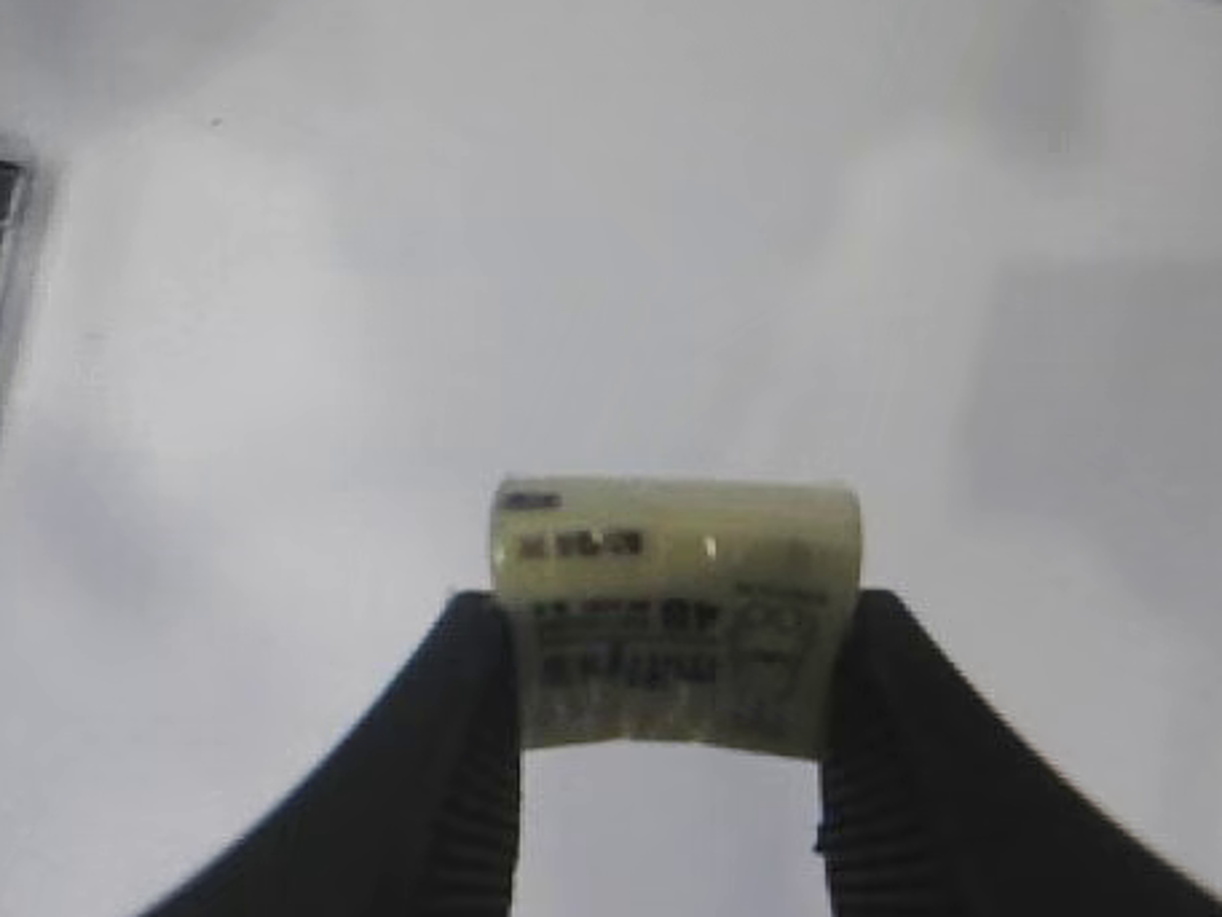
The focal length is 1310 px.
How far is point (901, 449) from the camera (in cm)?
20.7
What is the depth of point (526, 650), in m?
0.11
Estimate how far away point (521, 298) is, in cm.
20.5
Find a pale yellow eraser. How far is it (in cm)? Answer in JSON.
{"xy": [673, 615], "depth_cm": 11.3}
